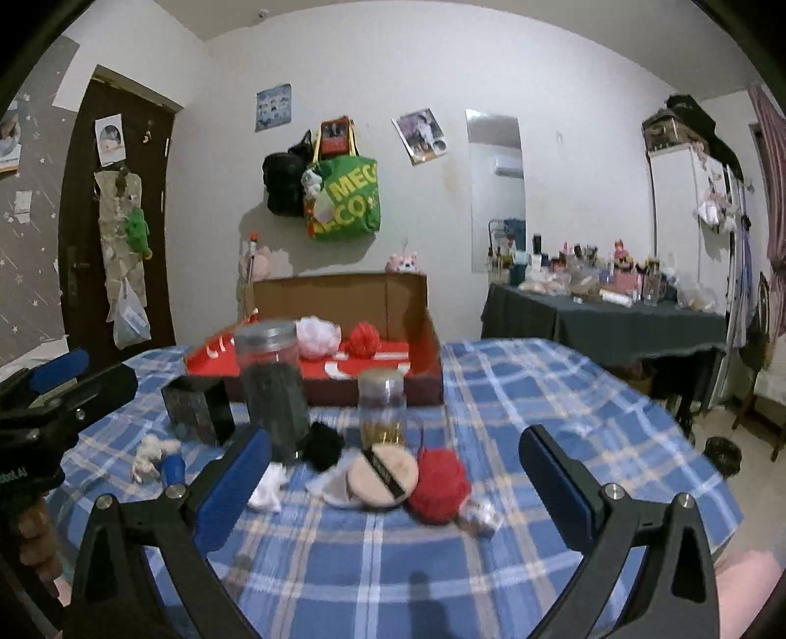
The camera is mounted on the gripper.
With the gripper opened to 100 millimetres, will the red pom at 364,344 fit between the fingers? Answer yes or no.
yes
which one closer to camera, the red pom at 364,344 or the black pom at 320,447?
Pretty sure it's the black pom.
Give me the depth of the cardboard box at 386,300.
Close to 58.5 centimetres.
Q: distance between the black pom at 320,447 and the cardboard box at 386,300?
It comes to 38.1 centimetres.
